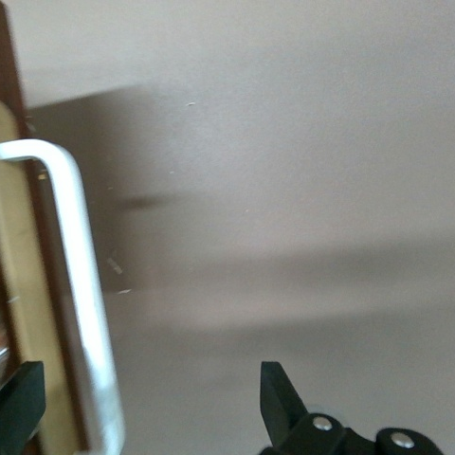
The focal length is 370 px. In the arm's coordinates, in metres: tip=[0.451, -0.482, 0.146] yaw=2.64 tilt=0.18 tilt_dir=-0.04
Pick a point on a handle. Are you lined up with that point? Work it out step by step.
Handle: pixel (66, 184)
Where the gripper would land: (192, 275)
Gap right in the image ≈ -0.045 m
Gap up in the image ≈ 0.082 m
Image right, in the arm's axes = (cos(yaw), sin(yaw)) = (cos(2.64), sin(2.64)) = (-0.877, 0.481)
Image up, in the arm's axes = (-sin(yaw), cos(yaw)) = (-0.481, -0.877)
Move = gap right × image right + gap up × image up = -0.045 × (-0.877, 0.481) + 0.082 × (-0.481, -0.877) = (0.000, -0.094) m
Target = tip + move = (0.451, -0.482) + (0.000, -0.094) = (0.451, -0.576) m
Distance to move = √(0.000² + (-0.094)²) = 0.094 m
Lined up (within 0.02 m)? 0.094 ≥ 0.02, so no
